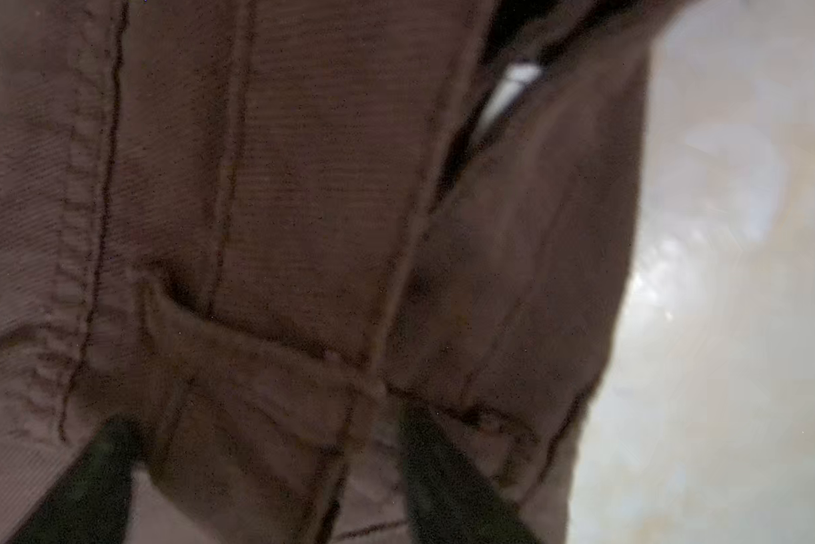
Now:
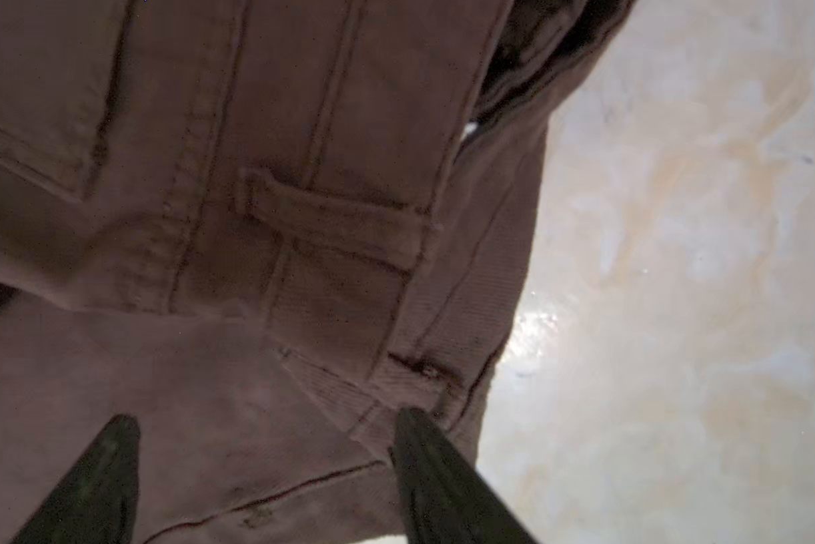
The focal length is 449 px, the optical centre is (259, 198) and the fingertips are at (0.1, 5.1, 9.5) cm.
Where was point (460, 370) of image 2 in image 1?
[533, 418]
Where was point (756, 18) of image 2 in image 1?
out of view
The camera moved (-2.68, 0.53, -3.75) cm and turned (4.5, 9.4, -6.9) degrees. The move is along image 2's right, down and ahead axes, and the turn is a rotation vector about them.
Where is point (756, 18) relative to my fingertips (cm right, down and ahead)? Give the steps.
Match in image 1: out of view, so can't triangulate
Depth by eye ≈ 13.9 cm
Right of the camera ≈ 15.5 cm
Down from the camera ≈ -5.2 cm
From the fingertips = (right, down, depth) - fingertips = (15.5, -5.2, 13.9) - (0.1, 5.1, 9.5) = (15.4, -10.3, 4.4) cm
If I closed now, would that point be between the fingertips? no
